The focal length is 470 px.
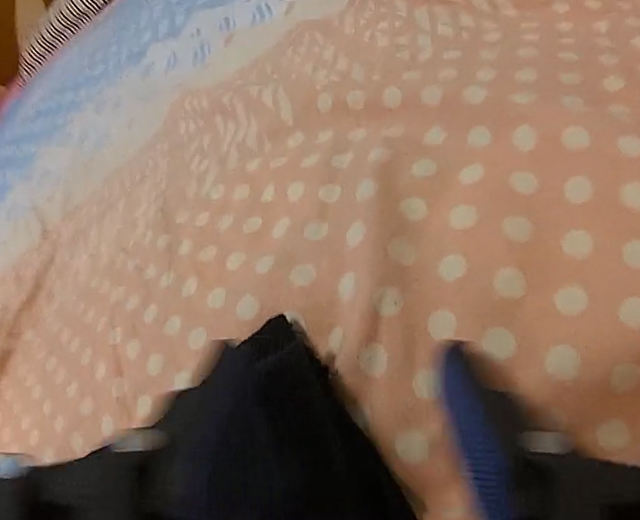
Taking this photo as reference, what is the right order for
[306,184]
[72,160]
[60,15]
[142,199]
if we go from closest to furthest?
[306,184] → [142,199] → [72,160] → [60,15]

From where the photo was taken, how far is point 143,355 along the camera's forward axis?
0.189 m

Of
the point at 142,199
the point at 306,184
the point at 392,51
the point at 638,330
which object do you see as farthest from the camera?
the point at 142,199

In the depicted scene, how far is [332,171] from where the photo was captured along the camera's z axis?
0.189 metres

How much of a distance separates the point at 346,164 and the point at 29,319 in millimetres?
235

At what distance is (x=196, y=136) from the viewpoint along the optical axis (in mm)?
290

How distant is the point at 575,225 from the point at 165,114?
32.6 cm

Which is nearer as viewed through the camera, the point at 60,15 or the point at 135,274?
the point at 135,274

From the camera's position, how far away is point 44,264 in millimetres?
312

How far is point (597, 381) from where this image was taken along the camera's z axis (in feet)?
0.326

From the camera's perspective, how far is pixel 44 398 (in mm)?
211

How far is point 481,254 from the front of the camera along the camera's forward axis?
0.136m

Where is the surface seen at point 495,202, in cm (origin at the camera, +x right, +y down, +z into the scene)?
(5.6, -1.8, 14.2)

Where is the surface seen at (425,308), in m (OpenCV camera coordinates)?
(0.031, 0.014, 0.136)

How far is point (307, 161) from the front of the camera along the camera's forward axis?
0.203 metres

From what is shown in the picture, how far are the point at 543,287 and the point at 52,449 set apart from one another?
22.2cm

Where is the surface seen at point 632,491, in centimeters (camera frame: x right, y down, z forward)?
(5.4, 4.2, 6.1)

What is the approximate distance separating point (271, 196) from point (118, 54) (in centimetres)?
58.3

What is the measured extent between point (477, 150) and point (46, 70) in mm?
1277

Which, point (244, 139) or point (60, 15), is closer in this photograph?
point (244, 139)

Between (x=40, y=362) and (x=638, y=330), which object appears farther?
(x=40, y=362)

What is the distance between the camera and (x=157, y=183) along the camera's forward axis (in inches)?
11.06

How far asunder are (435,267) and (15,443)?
0.233m
